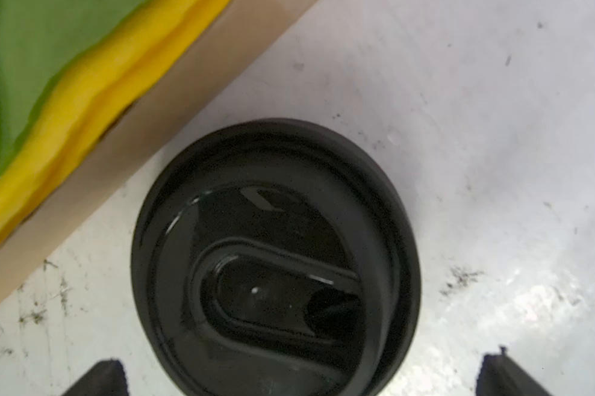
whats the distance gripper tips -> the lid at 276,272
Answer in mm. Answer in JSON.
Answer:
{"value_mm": 27}
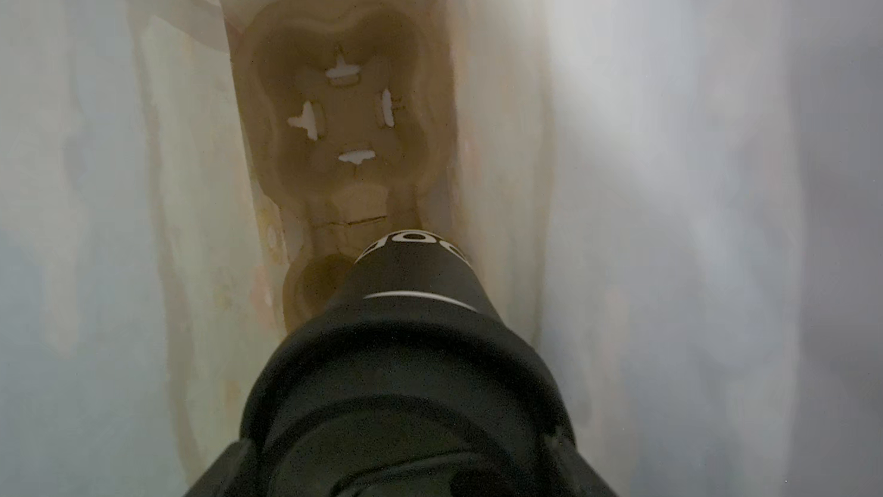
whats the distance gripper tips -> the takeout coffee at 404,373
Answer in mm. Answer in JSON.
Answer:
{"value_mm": 28}
